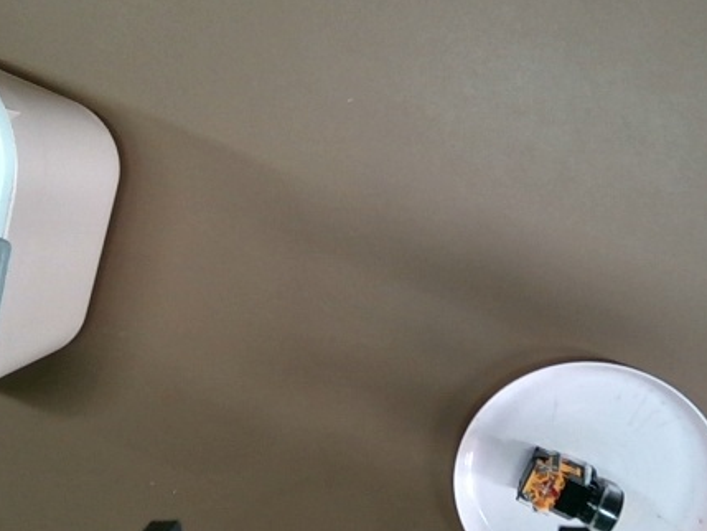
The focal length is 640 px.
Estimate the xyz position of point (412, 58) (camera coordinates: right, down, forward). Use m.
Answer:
(0.040, -0.137, 0.431)

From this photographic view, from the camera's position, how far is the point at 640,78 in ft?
1.290

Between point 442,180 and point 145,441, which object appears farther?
point 145,441

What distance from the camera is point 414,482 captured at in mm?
468

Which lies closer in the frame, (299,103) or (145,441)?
(299,103)

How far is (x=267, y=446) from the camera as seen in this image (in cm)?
49.8

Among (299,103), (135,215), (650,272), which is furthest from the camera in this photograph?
(135,215)

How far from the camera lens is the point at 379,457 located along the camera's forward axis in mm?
473

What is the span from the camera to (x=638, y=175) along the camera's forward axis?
1.312ft

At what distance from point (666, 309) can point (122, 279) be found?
40.0 centimetres

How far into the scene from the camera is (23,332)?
0.429m

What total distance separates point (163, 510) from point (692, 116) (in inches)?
19.53

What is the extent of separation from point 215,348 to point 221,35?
22.7cm

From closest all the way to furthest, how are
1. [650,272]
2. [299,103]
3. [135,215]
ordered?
[650,272] → [299,103] → [135,215]

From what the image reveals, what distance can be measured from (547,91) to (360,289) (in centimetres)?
18.5

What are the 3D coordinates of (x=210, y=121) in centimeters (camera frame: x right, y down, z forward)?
(-10.1, -10.2, 47.6)

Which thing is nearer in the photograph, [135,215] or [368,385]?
[368,385]

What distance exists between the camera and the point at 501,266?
43.1 centimetres

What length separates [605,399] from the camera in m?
0.419

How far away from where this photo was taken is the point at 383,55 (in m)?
0.436

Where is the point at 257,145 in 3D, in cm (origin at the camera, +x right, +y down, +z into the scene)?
(-6.7, -8.4, 46.8)

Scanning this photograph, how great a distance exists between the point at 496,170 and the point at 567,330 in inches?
4.69

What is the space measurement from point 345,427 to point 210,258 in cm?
16.2
